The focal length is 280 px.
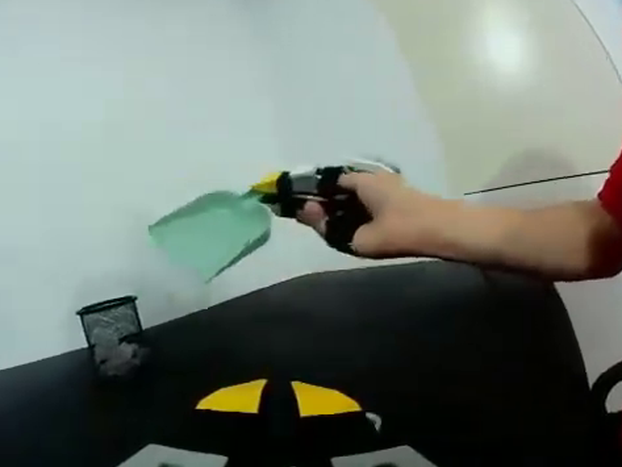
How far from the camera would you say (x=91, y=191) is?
464 millimetres

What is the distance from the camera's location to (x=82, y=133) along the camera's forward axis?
44.8 centimetres

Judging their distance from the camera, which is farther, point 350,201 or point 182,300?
point 182,300

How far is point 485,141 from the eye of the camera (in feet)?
1.758

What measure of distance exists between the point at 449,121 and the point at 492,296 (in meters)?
0.459

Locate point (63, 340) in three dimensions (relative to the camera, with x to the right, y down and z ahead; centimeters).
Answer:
(-50.2, 21.1, 36.7)

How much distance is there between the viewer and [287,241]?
0.891 metres

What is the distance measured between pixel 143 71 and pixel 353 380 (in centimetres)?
84.3

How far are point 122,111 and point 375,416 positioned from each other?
767mm

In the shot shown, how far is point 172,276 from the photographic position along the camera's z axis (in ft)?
1.947

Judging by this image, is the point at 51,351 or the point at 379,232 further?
the point at 51,351

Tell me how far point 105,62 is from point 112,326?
69.2 centimetres

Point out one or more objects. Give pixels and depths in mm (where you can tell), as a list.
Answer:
- black desk [429, 351]: 223 mm
- white wall [21, 128]

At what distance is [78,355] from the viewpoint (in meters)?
0.333

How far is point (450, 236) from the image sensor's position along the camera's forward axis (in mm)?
235

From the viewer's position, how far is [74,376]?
24.1 centimetres

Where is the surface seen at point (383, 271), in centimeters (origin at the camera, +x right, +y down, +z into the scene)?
(17.9, 9.1, 66.6)

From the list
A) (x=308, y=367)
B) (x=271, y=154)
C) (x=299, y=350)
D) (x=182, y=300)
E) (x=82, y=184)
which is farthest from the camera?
(x=271, y=154)
